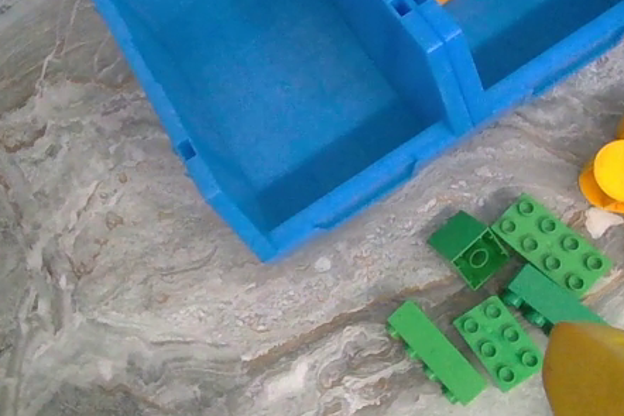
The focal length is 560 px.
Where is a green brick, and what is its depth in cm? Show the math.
Location: (527, 226)
Opposite edges: (536, 266), (567, 227)
Size in pixels = √((567 - 536)² + (266 - 227)²) = 50 px
Actual size ≈ 3.0 cm
Depth = focal length · actual size / size in pixels = 560 · 3.0 / 50 = 33.6 cm
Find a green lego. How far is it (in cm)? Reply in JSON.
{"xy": [445, 365], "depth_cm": 32.2}
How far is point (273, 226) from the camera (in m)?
0.391
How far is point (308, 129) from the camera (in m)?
0.410
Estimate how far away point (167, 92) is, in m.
0.335
